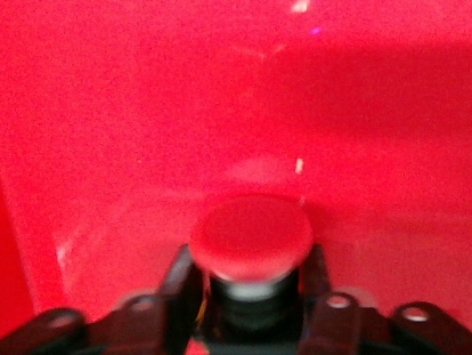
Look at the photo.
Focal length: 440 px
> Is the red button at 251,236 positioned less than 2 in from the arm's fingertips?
yes
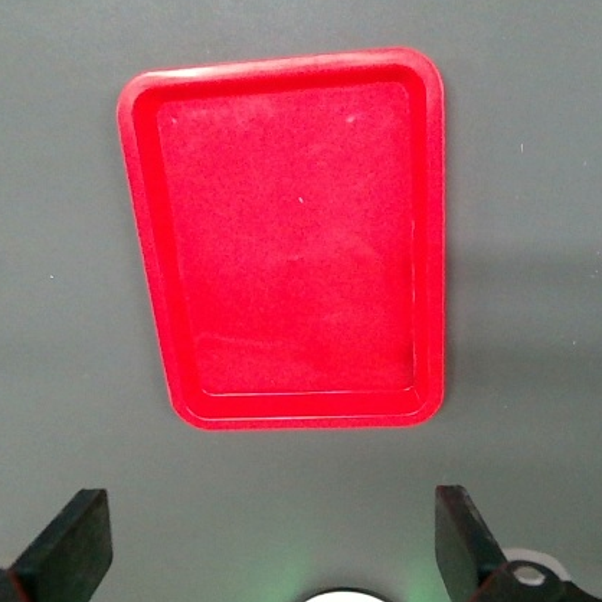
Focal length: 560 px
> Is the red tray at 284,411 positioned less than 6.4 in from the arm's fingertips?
no
